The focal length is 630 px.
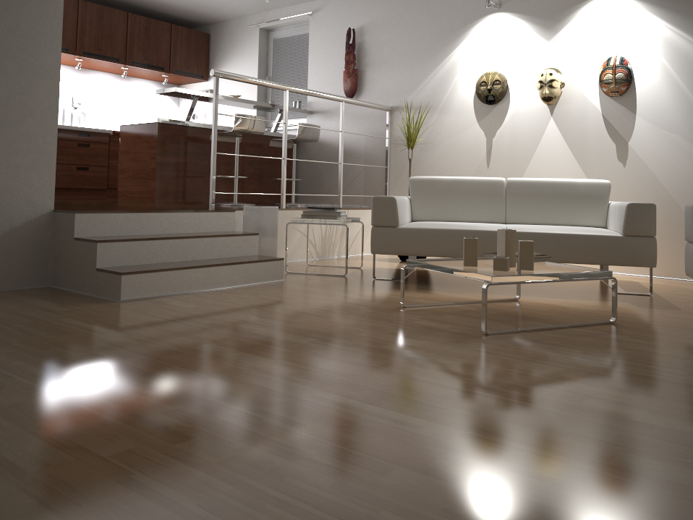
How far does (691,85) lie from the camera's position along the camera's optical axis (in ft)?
15.3

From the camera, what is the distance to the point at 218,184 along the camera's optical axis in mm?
6328

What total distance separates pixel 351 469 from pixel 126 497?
17.9 inches

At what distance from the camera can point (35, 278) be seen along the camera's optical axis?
147 inches

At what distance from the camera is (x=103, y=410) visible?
1755mm

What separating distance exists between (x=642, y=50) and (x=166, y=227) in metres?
3.87

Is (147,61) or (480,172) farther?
(147,61)

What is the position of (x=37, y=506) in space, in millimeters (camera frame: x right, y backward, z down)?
(-570, -1246, 448)

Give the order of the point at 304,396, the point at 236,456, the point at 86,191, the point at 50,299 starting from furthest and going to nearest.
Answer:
the point at 86,191 → the point at 50,299 → the point at 304,396 → the point at 236,456

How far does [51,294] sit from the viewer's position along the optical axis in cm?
350

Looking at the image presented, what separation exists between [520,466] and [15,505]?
1.02m

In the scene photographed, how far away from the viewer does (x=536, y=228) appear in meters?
4.12

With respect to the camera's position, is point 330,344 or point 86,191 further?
point 86,191

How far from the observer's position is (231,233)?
4.24 metres

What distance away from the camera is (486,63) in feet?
18.7

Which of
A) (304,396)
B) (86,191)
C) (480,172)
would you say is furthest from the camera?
(86,191)

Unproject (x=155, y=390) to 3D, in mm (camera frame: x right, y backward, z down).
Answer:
(-560, -1928, 377)

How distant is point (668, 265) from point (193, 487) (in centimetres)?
453

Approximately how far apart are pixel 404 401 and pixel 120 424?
30.2 inches

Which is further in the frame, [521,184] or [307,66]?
[307,66]

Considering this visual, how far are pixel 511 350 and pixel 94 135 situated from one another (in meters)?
5.93

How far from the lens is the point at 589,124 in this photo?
16.9 ft

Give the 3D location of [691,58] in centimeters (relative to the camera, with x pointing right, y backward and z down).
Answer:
(262, -465, -151)
